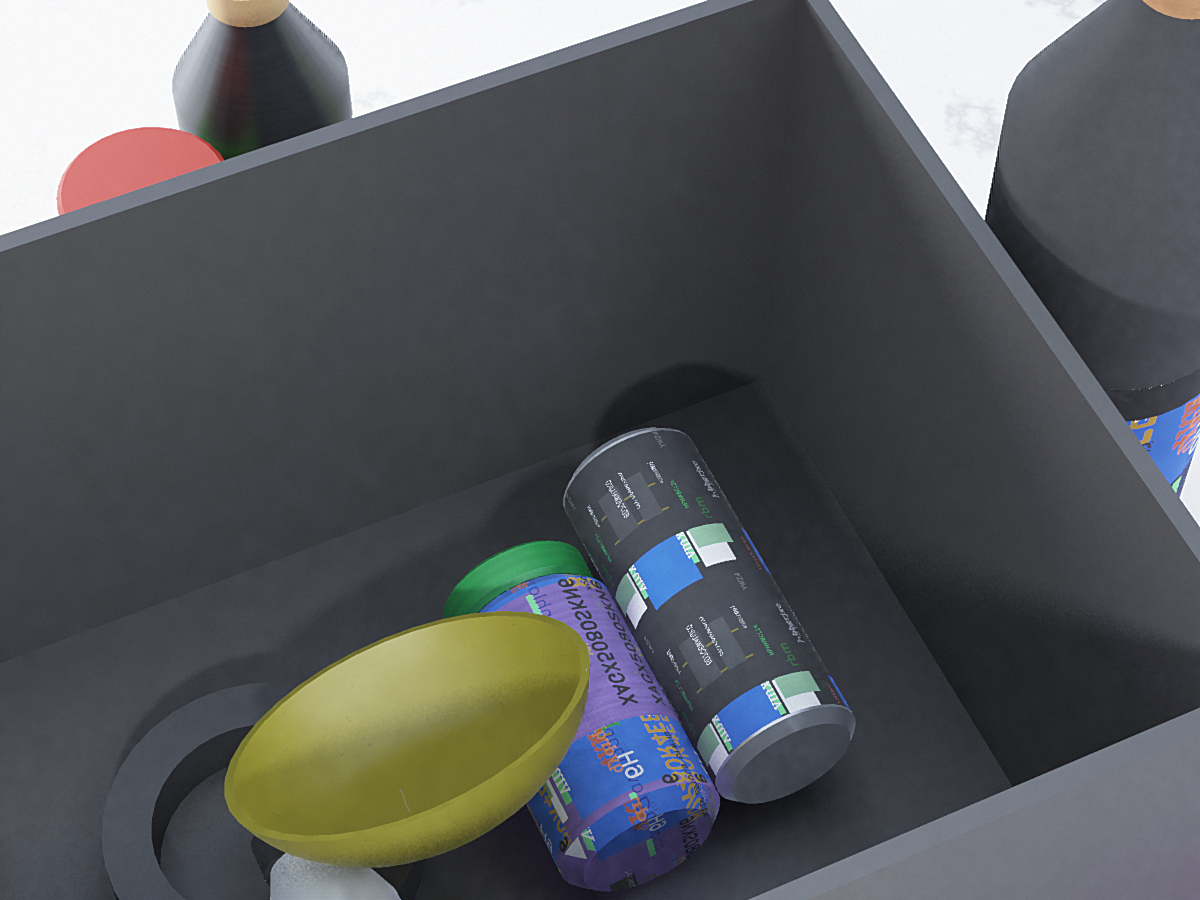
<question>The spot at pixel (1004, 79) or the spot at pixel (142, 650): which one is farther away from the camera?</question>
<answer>the spot at pixel (1004, 79)</answer>
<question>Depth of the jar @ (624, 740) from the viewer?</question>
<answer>about 89.2cm</answer>
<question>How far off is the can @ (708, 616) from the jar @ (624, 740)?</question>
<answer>about 5.2cm</answer>
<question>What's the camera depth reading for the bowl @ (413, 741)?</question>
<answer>about 90.1cm</answer>
